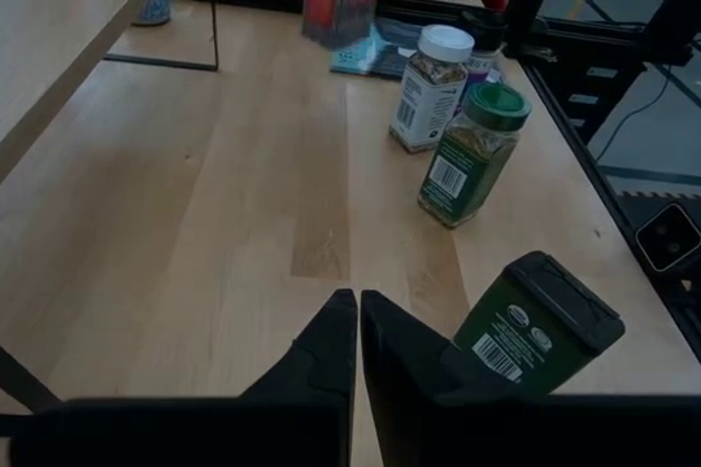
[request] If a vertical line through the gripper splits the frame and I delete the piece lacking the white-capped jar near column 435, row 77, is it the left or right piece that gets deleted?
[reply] left
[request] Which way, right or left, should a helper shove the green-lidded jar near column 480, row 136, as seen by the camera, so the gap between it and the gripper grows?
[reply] right
